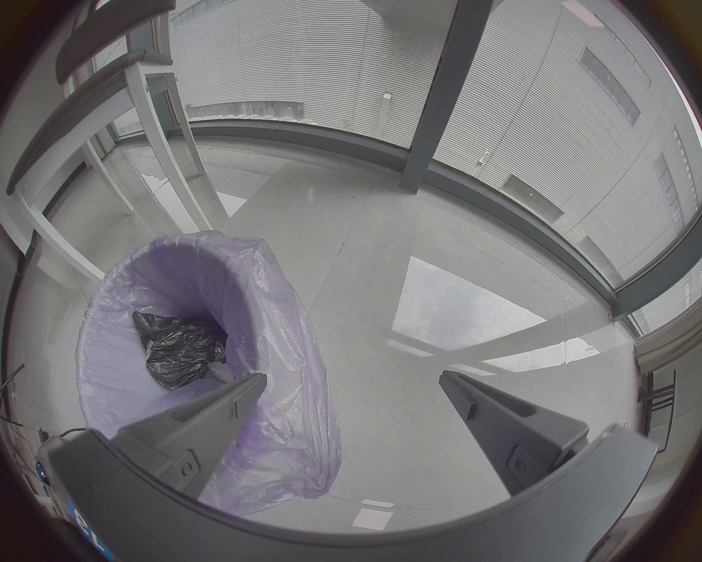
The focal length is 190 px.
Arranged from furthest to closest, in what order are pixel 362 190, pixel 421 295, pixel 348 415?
1. pixel 362 190
2. pixel 421 295
3. pixel 348 415

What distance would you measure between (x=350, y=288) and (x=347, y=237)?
0.440 feet

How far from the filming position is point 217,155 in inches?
23.27

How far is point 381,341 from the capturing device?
13.95 inches

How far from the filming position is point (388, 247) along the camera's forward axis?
45.5 cm

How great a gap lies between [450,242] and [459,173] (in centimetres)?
31.4

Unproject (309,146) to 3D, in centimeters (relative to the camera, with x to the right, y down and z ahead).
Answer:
(-15.9, -52.6, 64.0)

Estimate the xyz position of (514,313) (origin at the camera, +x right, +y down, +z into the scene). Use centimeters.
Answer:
(43.6, 8.2, 40.4)

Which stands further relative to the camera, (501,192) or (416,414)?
(501,192)

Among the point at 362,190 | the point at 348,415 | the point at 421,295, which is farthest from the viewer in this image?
the point at 362,190

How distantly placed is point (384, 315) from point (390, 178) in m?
0.473

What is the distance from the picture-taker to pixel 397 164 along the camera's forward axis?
582 millimetres

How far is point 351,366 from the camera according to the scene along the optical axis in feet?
1.076

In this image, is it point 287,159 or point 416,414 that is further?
point 287,159

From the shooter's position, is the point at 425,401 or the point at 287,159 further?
the point at 287,159

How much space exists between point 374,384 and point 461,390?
279 mm

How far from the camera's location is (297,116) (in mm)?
595

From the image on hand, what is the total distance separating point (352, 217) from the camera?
1.595ft

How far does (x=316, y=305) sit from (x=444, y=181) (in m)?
0.591

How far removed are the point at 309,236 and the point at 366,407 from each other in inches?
15.04

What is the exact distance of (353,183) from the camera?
0.554 metres

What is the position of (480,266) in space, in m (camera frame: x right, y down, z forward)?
(0.359, -0.043, 0.461)

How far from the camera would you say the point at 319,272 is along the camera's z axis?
0.405 metres
